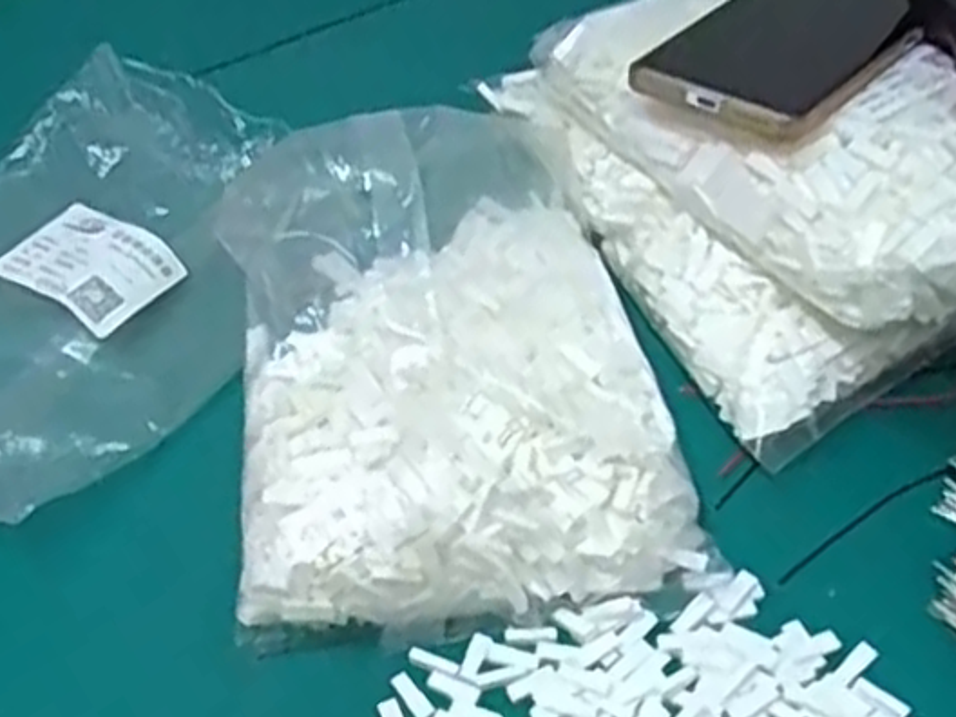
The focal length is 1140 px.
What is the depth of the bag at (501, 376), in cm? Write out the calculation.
Endpoints: (453, 107), (453, 635)
Actual size ≈ 21.6 cm
Size in the image = 635 - 107 = 528 px
Depth = focal length * actual size / size in the image = 1140 * 21.6 / 528 = 46.6 cm
